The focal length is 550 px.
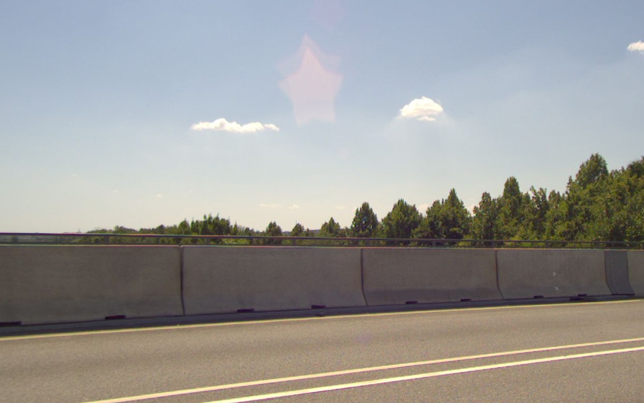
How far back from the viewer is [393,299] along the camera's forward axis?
10932 mm

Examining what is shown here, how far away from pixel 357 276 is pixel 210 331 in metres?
3.81

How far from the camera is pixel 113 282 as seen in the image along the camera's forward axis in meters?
8.87

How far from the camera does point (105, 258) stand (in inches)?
349

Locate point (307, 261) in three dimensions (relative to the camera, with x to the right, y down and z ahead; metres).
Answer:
(-0.26, 1.10, 10.44)

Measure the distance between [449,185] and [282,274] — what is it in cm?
5841

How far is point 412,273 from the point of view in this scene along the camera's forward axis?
1139cm

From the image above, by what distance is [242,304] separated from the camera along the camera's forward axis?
31.5ft

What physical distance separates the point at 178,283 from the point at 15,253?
239 cm

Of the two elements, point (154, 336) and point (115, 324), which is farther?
point (115, 324)

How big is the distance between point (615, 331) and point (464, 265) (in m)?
4.10

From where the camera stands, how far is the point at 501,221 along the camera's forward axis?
49907 millimetres

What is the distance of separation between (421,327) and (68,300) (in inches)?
212

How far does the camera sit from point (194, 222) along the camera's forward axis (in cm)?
5761

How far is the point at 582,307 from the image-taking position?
1082 cm

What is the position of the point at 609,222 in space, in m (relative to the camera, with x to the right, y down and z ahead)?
(11.12, 0.77, 20.65)

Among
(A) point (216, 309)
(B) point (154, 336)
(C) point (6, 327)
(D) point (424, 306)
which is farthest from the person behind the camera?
(D) point (424, 306)

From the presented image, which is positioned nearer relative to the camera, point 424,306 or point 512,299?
point 424,306

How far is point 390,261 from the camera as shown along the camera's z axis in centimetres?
1122

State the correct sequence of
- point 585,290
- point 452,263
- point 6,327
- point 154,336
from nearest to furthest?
point 154,336 → point 6,327 → point 452,263 → point 585,290

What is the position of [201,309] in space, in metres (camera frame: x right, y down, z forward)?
(-2.02, 1.76, 9.30)

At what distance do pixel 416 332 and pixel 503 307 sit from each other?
346cm

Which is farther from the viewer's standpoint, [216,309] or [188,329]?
[216,309]
